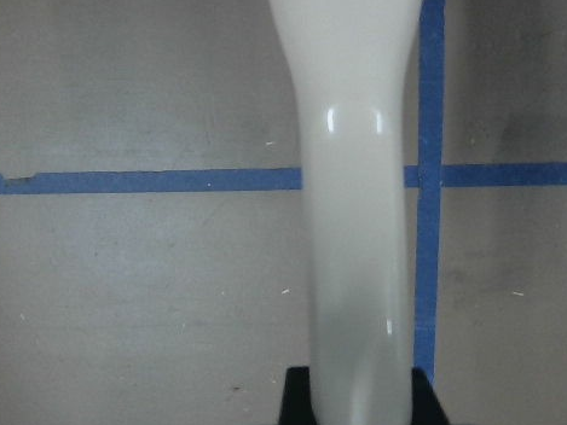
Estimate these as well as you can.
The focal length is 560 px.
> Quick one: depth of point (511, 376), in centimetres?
26.5 centimetres.
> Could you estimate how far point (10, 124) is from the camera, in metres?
0.250 metres.
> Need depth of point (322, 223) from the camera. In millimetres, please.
124 millimetres.
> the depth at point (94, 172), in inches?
10.0 inches.
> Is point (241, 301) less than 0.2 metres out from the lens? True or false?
False.
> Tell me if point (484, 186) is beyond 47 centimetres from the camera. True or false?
False.
